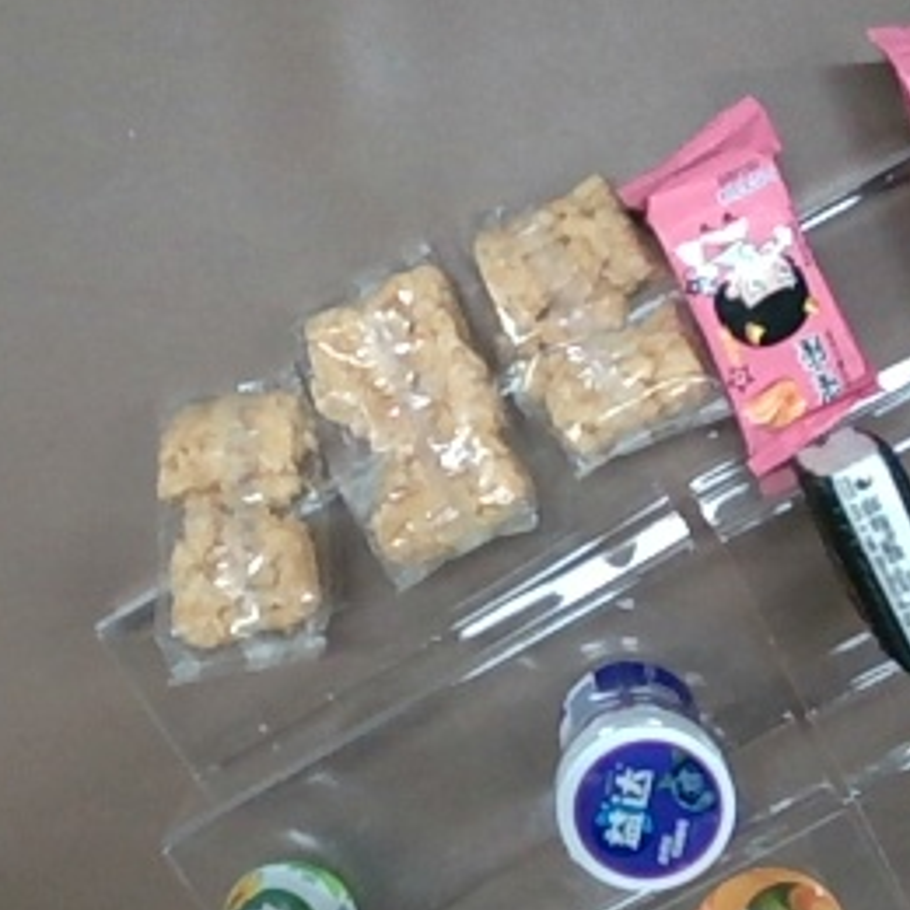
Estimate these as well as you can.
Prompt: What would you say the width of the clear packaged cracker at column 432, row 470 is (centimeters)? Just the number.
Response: 6.6

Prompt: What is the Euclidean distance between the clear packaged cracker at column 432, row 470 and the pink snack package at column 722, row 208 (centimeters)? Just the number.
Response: 14.3

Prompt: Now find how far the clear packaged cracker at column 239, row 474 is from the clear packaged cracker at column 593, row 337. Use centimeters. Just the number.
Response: 14.8

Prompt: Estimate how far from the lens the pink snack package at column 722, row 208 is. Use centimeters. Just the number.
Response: 47.7

